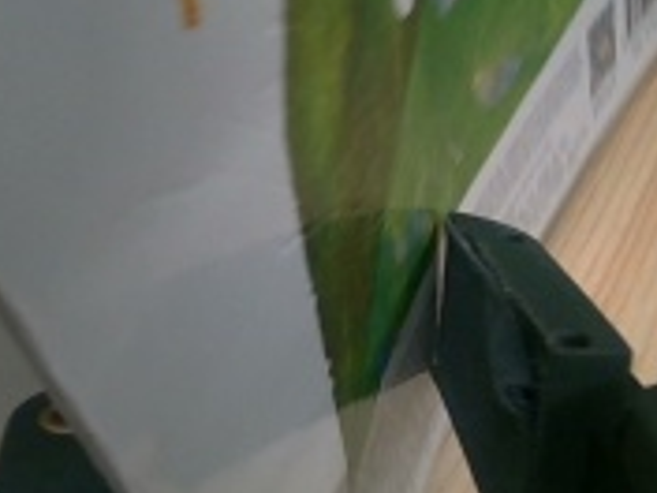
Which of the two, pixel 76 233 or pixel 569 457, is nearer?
pixel 76 233

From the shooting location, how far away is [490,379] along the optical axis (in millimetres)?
84

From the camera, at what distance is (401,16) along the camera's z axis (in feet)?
0.27

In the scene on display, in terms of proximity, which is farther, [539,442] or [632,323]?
[632,323]

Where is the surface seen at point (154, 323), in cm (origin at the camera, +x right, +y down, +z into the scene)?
(-1.3, 0.5, 5.7)

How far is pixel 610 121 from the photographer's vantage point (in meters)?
0.18

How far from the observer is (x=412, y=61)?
8.5 cm

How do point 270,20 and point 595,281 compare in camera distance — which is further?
point 595,281

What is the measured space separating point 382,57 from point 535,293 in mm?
28

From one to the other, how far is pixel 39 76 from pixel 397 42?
44 millimetres

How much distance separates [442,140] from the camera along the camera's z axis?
9.5cm

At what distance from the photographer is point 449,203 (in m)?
0.10

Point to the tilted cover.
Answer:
[117, 72]

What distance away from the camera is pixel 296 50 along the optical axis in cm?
6.7

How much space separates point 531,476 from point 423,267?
0.03 m

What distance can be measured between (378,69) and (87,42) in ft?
0.12

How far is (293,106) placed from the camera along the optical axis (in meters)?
0.07

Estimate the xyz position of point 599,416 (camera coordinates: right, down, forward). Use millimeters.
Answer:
(23, 14, 71)
